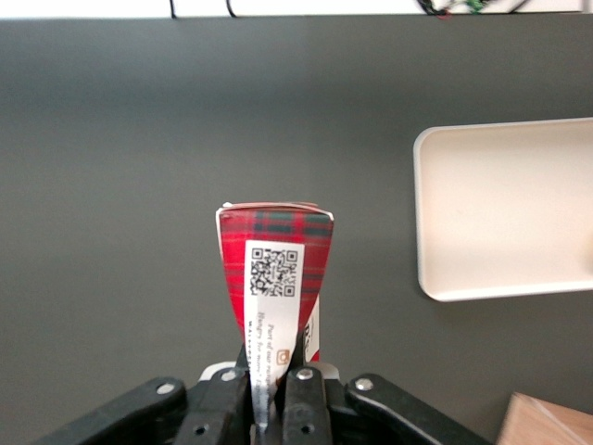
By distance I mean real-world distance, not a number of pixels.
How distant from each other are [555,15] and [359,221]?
1.390ft

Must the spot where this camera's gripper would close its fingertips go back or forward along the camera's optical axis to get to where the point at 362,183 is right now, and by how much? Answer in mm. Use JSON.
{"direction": "forward", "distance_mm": 383}

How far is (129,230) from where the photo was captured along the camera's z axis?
0.540 m

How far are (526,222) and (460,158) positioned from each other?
0.146 meters

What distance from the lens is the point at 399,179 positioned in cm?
54.7

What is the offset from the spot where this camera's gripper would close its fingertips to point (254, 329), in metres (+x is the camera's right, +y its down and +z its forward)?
(-0.003, -0.019, -0.045)

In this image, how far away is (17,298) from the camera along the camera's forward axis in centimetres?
53.9

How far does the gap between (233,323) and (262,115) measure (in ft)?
1.042

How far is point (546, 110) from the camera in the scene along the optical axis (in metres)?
0.545

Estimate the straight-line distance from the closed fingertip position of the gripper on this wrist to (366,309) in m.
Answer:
0.416

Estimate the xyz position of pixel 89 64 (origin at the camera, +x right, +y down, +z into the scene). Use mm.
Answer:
(-309, -240, 526)

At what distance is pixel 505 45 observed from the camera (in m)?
0.538

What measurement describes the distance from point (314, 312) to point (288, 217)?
63 mm

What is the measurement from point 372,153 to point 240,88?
22.0 cm

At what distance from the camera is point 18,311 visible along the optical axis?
21.28 inches

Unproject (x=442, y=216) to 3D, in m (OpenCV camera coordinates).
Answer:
(0.220, -0.017, 0.550)

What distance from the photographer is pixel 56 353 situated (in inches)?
21.45

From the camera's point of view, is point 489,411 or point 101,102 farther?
point 489,411

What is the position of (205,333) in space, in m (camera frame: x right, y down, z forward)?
(-0.144, 0.162, 0.550)

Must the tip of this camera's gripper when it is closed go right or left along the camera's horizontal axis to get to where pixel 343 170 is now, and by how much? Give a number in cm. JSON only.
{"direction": "right", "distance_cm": 7.9}

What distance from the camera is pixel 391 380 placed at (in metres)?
0.558

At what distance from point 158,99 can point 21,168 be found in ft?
0.746

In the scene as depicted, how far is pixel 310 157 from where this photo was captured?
1.779 ft
